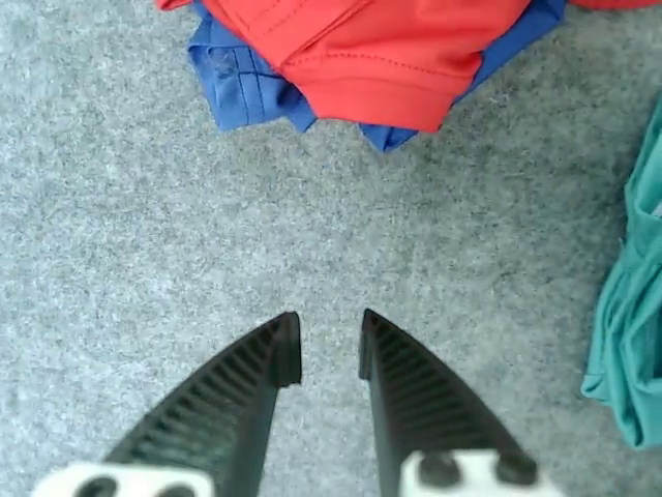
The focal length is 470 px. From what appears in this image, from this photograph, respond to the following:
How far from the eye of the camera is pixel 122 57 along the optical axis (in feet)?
0.58

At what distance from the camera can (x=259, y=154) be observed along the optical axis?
7.28 inches

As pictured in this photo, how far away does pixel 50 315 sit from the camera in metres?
0.21

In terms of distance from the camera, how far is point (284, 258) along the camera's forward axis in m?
0.19

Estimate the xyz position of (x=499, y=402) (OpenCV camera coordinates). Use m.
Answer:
(0.079, 0.070, 0.211)

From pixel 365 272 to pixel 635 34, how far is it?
132 millimetres

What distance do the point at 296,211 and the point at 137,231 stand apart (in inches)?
2.61

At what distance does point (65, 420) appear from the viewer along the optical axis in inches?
8.71

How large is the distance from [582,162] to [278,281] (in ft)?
0.42

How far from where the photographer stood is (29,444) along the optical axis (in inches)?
9.00

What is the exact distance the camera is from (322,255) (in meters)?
0.19

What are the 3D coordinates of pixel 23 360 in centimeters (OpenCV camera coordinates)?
(-13.5, 5.2, 21.4)

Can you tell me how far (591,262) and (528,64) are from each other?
0.274ft

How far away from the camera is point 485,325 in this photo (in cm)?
20.1

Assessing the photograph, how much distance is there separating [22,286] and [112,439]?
8.2 cm

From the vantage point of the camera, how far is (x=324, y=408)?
211 millimetres

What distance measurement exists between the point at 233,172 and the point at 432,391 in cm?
12.2

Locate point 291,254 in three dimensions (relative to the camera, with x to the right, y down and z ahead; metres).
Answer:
(-0.012, 0.004, 0.193)
